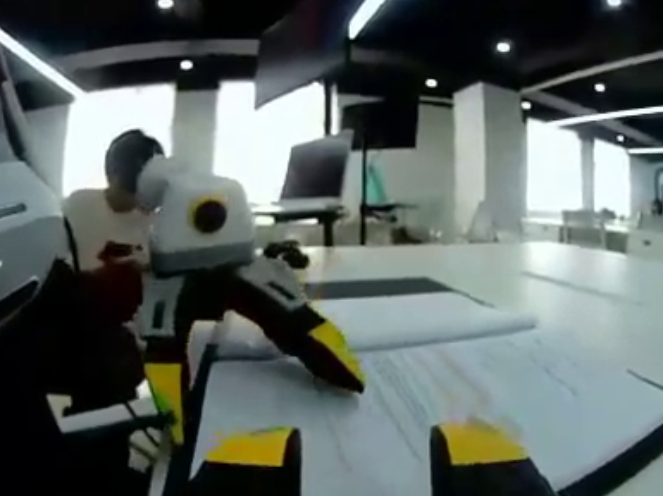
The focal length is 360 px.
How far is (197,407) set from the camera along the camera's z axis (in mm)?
203

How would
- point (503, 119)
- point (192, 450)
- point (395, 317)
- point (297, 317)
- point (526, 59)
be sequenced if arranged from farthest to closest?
point (503, 119)
point (526, 59)
point (395, 317)
point (297, 317)
point (192, 450)

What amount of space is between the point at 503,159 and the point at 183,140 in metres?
4.311

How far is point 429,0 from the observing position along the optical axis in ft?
9.470

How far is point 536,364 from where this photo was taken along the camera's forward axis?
9.83 inches

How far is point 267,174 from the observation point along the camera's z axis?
4711 millimetres

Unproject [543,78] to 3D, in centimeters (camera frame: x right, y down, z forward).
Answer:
(284.7, -238.0, 400.5)

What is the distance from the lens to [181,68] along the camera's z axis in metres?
4.145

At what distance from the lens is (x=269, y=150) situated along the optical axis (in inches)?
184.65

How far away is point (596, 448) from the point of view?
0.134 metres

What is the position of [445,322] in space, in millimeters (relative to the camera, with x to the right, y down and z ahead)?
(119, 79, 364)

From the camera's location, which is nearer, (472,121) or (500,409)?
(500,409)

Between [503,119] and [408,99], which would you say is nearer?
[408,99]

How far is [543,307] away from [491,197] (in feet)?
14.643

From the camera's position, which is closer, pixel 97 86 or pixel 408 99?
pixel 408 99

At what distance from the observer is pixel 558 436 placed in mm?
154

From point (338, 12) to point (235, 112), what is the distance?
3.949m

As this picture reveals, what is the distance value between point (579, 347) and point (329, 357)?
0.238 m

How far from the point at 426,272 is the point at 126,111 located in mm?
5084

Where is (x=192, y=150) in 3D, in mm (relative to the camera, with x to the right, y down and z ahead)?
(-1878, -1295, 4511)

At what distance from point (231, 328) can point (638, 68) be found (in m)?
5.189

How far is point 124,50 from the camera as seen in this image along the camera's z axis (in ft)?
11.149

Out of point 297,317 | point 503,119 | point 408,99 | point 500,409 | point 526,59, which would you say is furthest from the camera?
point 503,119
